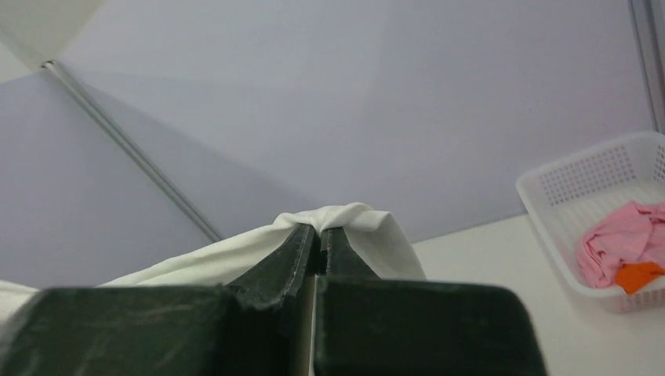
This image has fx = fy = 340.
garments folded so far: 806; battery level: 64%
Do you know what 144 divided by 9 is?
It's 16
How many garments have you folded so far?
I have folded 806 garments so far.
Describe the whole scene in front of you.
My dark gripper is at a white cloth, which is bunched up between its jaws over a white surface. To the right is a white perforated basket with pink and orange fabric inside. Pale partition panels with metal posts stand behind.
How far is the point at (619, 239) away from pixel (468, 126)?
13.5 inches.
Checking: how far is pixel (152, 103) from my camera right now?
36.3 inches.
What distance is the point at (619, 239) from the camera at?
21.4 inches.
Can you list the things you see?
White cloth, basket, pink and orange fabric, table, partitions
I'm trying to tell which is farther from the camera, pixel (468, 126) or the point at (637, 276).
Pixel (468, 126).
